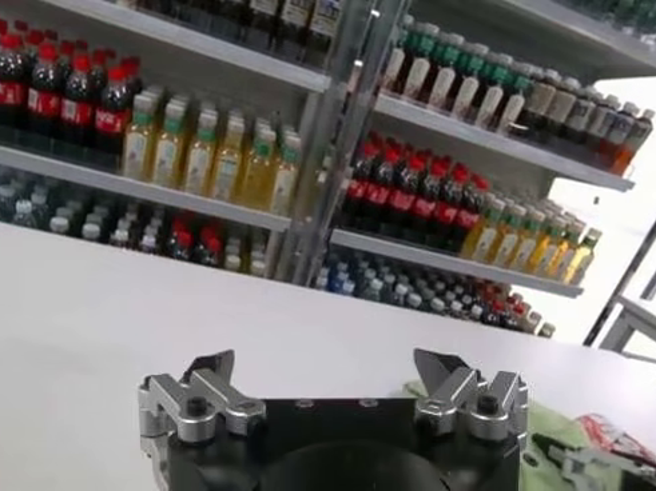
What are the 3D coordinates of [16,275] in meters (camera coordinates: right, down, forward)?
(-0.324, 0.031, 0.436)

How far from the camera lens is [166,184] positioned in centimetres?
105.6

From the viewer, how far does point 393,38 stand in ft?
3.074

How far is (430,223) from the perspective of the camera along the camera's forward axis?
127.3 centimetres

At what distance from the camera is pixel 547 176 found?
5.605ft

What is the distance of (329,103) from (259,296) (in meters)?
0.645

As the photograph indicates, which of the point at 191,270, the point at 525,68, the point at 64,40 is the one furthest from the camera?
the point at 525,68

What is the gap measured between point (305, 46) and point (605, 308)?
1.166m

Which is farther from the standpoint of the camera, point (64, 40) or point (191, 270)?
point (64, 40)

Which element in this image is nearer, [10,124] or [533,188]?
[10,124]

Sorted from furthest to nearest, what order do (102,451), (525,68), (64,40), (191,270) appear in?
(525,68)
(64,40)
(191,270)
(102,451)

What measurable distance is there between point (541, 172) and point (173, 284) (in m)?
1.566

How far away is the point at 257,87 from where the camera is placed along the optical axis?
1.352 metres

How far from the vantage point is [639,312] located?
124.9 cm

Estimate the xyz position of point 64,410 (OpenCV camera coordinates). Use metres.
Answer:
(-0.196, 0.123, 0.313)

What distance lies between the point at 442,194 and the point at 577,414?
769 millimetres

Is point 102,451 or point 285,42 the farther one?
point 285,42

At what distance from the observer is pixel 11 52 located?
902mm

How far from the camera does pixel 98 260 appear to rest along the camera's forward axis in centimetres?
51.3

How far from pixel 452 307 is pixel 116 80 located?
110.1cm

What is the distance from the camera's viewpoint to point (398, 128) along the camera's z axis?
147.6 centimetres

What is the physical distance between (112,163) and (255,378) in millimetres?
814

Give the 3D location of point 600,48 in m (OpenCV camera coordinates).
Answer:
(0.779, -0.563, 1.312)
